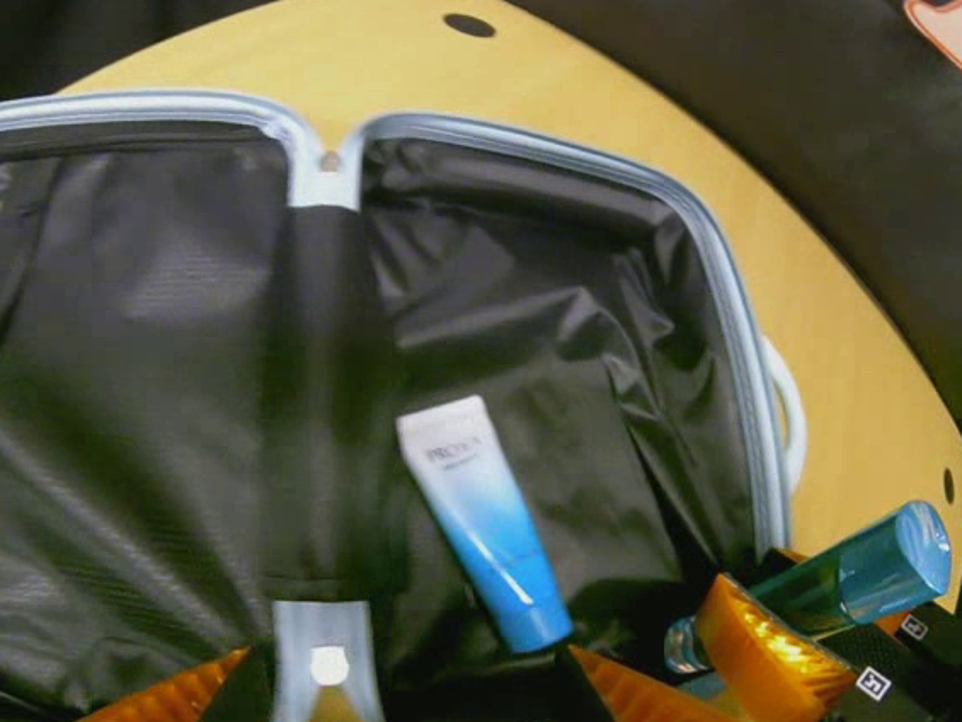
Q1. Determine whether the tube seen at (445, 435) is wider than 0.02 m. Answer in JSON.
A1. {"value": true}

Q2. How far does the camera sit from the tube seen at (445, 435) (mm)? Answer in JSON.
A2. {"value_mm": 239}

